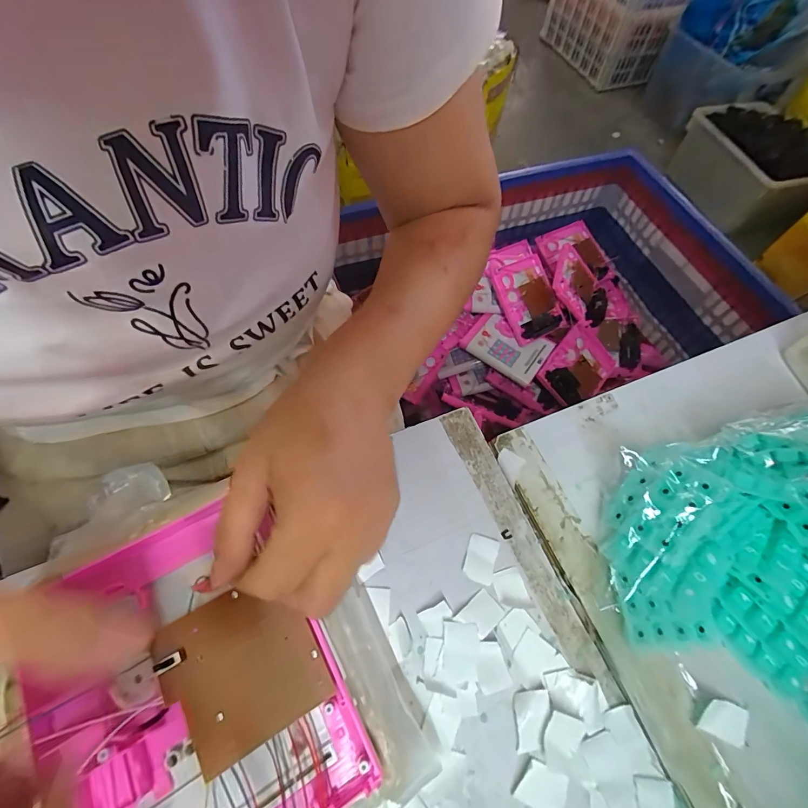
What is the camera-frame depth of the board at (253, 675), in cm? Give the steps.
Edge pixels: (165, 702), (310, 624)
True size parallel to the image plane ≈ 8.5 cm
Size in the image = √((310 - 165)² + (702 - 624)²) = 165 px
Focal length ≈ 390 px
Depth = focal length · true size / size in the image = 390 · 8.5 / 165 = 20.1 cm
